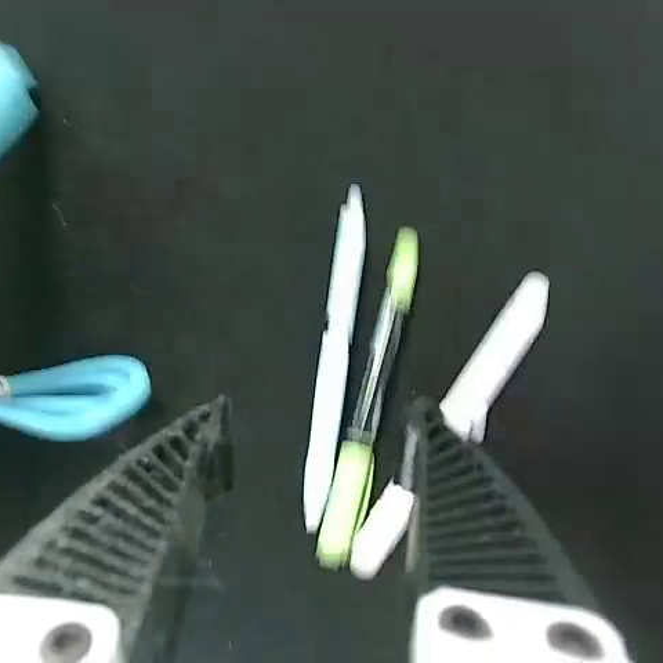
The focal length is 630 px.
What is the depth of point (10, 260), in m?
0.259
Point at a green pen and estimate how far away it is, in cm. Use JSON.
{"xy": [380, 359], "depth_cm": 25.3}
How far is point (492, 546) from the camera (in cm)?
9.0
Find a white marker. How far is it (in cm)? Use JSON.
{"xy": [485, 365], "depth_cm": 25.0}
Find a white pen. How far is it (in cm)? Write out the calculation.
Location: (333, 347)
Edges: (310, 532), (358, 185)
Size in the image = √((358 − 310)² + (532 − 185)²) = 350 px
Physical size ≈ 14.5 cm
Distance from the camera = focal length × physical size ÷ size in the image = 630 × 14.5 ÷ 350 = 26.1 cm
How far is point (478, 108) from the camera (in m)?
0.284
